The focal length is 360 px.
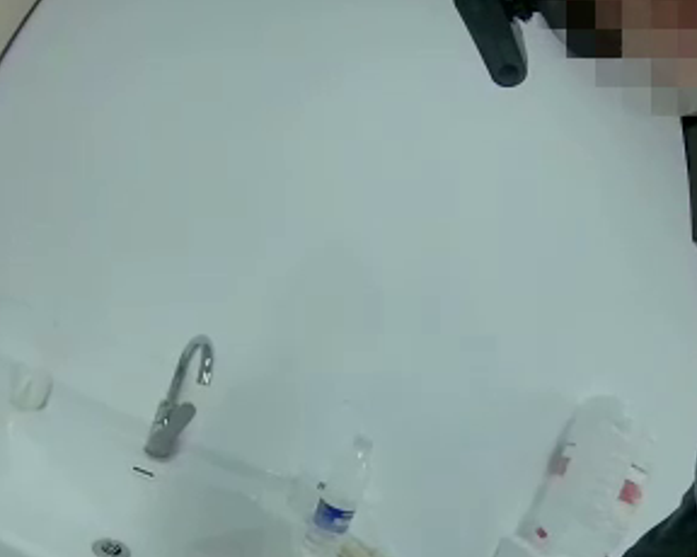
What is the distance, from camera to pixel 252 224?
0.857 m

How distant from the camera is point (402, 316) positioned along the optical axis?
2.861 ft

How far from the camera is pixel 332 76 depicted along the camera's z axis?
0.969 meters

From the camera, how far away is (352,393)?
2.670 feet

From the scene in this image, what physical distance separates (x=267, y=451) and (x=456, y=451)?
47.2 centimetres

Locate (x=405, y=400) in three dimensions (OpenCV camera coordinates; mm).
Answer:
(132, 286, 831)

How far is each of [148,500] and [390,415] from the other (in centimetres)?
55.1

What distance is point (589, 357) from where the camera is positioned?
37.58 inches

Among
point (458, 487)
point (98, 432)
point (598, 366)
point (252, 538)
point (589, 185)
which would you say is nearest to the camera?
point (252, 538)

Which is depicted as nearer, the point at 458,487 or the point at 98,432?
the point at 98,432

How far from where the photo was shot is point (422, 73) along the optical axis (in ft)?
3.349

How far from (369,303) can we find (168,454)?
54.3 centimetres

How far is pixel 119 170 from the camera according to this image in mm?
834

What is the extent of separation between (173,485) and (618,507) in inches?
41.45

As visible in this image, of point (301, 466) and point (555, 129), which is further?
point (555, 129)

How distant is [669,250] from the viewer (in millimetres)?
1118

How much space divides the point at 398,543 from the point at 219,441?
1.687 ft

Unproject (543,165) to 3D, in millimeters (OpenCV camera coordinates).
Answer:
(557, -369, 1043)

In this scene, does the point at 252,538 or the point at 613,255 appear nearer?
the point at 252,538

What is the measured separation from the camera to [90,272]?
77.8 cm

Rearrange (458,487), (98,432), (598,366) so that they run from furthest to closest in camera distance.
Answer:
(598,366)
(458,487)
(98,432)

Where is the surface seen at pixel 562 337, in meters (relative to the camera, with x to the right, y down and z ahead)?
(0.617, 0.141, 0.947)

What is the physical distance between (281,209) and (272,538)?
699 mm
